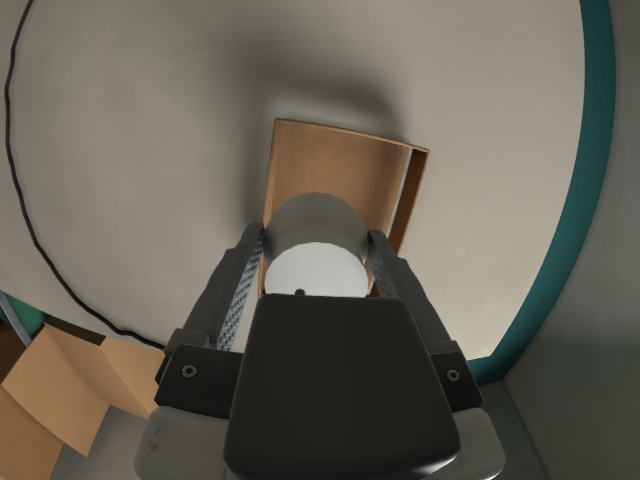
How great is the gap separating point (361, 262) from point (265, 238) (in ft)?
0.207

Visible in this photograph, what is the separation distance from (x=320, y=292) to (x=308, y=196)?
59 millimetres

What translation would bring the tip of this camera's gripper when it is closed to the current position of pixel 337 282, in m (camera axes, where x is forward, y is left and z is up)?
(-0.044, -0.011, -0.022)

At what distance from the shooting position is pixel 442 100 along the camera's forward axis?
0.216 m

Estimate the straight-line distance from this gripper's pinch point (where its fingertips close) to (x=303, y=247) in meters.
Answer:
0.054

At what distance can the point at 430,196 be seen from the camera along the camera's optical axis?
263mm

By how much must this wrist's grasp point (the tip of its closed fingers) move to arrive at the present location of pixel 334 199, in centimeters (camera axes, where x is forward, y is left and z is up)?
(-1.5, -1.1, 2.3)

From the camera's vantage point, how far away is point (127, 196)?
0.822 ft

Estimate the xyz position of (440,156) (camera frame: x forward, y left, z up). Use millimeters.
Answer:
(243, -129, 89)

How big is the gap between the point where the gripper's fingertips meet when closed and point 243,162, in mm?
130

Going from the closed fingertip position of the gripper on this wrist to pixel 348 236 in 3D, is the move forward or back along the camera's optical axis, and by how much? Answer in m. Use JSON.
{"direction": "back", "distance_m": 0.033}

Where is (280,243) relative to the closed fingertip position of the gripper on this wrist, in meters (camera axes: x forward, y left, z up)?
(-0.039, 0.017, -0.003)

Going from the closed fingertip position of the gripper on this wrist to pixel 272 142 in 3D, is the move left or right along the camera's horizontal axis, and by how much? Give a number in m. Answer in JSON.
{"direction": "left", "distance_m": 0.034}

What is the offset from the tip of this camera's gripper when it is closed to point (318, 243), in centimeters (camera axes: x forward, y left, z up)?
(-5.4, -0.2, -0.3)

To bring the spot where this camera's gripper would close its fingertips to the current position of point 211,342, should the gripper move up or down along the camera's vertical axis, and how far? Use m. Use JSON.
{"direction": "down", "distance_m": 0.035}

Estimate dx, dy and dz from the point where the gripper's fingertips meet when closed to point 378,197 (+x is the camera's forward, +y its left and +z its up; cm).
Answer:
(9.2, -6.4, 4.3)

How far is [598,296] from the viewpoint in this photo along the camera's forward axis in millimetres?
991

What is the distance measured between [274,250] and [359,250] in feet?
0.159

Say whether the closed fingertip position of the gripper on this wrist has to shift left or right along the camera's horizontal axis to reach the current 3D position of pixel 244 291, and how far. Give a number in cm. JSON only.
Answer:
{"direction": "left", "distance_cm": 3.2}

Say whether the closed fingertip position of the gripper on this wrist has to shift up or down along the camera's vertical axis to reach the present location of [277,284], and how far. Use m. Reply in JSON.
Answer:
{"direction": "down", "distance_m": 0.024}
